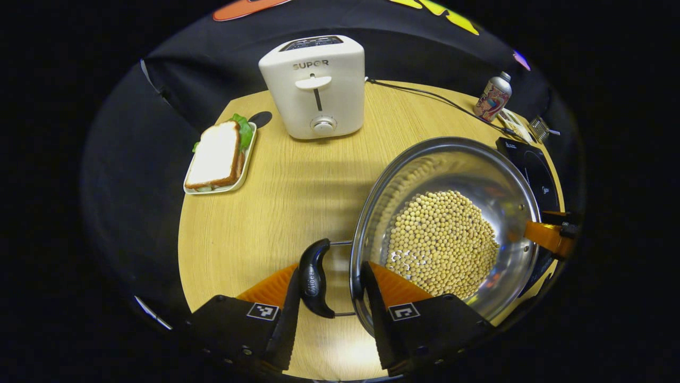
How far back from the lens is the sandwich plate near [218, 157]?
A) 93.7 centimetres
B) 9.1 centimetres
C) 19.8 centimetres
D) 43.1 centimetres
C)
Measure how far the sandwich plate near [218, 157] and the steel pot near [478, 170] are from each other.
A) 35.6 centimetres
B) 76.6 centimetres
A)
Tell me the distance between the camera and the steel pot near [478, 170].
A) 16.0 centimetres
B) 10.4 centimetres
A)
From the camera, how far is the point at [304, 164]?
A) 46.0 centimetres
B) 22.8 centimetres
B)
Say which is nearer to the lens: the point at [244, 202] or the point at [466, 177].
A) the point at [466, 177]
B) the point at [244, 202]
A)
